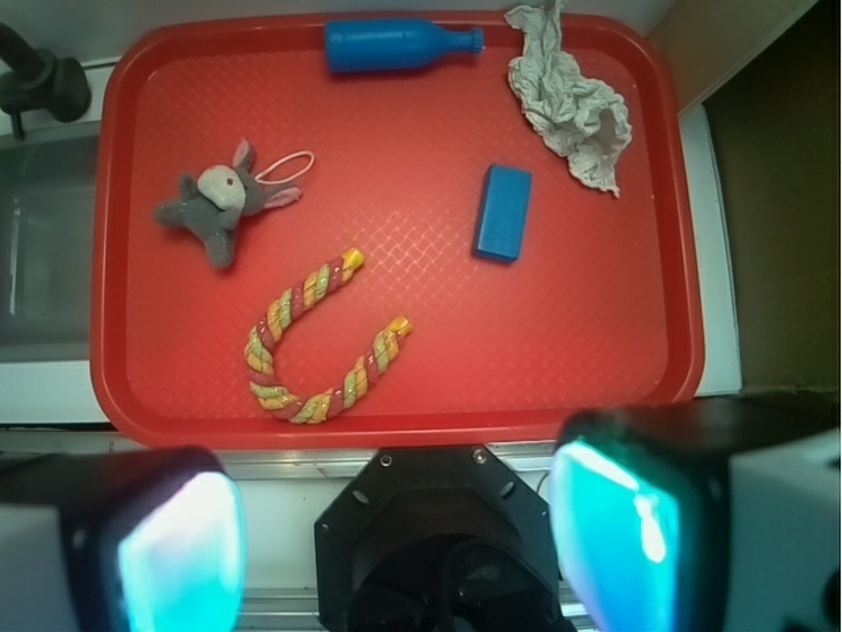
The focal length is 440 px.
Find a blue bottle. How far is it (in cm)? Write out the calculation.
Position in the image: (395, 46)
Edges: (325, 47), (483, 42)
Apparent size = sqrt((483 - 325)**2 + (47 - 42)**2) = 158 px
True size ~ 10.8 cm
Distance from the camera = focal length * true size / apparent size = 440 * 10.8 / 158 = 30.1 cm
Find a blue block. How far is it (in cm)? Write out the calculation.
Position in the image: (504, 212)
Edges: (495, 260), (511, 168)
Apparent size = sqrt((511 - 495)**2 + (260 - 168)**2) = 93 px
True size ~ 6.1 cm
Distance from the camera = focal length * true size / apparent size = 440 * 6.1 / 93 = 28.9 cm
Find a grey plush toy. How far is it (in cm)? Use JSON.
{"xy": [217, 203], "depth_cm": 25.3}
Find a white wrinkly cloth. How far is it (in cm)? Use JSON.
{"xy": [569, 99], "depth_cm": 28.7}
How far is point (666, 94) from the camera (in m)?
0.298
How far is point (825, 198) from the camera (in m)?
0.225
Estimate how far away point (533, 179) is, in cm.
29.5
